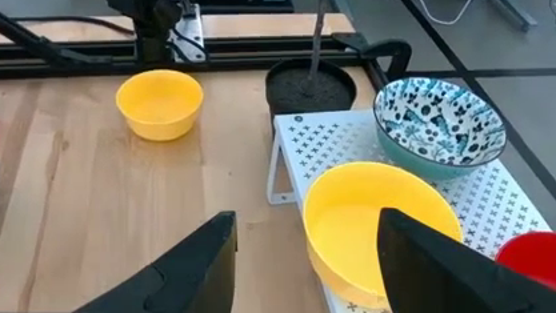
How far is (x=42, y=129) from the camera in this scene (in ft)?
1.965

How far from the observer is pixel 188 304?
62 mm

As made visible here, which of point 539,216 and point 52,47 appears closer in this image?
point 539,216

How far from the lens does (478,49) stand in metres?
2.512

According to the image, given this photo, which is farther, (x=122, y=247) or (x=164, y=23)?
(x=164, y=23)

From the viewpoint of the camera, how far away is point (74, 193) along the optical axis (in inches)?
20.83

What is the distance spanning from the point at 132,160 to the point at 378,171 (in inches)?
13.88

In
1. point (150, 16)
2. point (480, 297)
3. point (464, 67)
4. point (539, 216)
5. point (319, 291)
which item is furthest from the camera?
point (464, 67)

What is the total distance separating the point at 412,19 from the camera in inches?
105.68

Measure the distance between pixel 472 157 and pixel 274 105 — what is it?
25.2 centimetres

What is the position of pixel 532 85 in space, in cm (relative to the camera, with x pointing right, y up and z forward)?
(133.3, 37.2, 229.9)

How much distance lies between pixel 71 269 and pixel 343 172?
317 mm

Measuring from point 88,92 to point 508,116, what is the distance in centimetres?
200.6

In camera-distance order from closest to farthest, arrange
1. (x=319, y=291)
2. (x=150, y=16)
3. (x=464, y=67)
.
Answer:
1. (x=319, y=291)
2. (x=150, y=16)
3. (x=464, y=67)

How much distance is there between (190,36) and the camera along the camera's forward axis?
75.2 cm

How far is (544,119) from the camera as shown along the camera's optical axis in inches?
82.96

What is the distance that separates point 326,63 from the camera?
61.0cm

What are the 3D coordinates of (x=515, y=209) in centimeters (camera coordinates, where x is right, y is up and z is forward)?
(21.9, -4.9, 40.7)

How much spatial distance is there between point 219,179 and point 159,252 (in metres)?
0.129

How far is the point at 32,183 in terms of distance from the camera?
533 millimetres

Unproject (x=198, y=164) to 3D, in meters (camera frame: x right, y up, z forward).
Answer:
(-0.110, -0.011, 0.587)

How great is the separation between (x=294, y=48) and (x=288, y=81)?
22.3 cm

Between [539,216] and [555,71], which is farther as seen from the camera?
[555,71]
